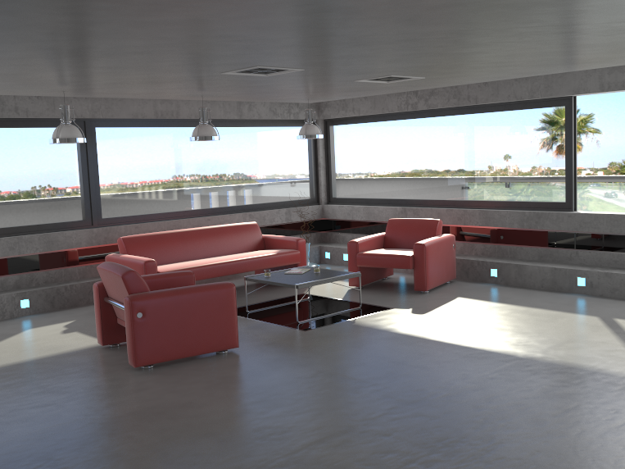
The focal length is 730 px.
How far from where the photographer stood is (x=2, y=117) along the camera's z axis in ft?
30.0

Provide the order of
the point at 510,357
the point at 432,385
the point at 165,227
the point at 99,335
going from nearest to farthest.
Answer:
the point at 432,385 < the point at 510,357 < the point at 99,335 < the point at 165,227

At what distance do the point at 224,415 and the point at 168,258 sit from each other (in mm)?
4823

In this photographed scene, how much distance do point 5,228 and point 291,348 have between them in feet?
14.9

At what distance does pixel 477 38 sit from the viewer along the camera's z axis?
5.34m

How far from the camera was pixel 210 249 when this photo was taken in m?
10.2

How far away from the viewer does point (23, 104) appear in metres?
9.29

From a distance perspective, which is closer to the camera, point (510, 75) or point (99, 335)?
point (99, 335)

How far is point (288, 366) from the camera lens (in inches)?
251

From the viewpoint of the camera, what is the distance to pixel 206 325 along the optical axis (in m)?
6.74

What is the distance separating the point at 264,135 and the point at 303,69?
17.4 ft

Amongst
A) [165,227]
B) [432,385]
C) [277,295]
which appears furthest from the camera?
[165,227]

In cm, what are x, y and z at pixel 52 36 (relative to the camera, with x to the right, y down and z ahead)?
(-164, -125, 462)

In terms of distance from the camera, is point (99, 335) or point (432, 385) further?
point (99, 335)

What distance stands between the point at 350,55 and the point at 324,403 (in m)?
2.81

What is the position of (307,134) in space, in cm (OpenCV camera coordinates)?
(-7, -142, 1032)

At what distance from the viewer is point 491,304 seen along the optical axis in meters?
8.54

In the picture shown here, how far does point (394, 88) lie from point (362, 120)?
2.91m

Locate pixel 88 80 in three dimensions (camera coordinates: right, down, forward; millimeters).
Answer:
(-2169, -1491, 7098)

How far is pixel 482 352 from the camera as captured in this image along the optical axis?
6.53 meters

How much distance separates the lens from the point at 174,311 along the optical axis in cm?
656

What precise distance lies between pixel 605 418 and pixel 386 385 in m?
1.65

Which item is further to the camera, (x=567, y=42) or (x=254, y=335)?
(x=254, y=335)
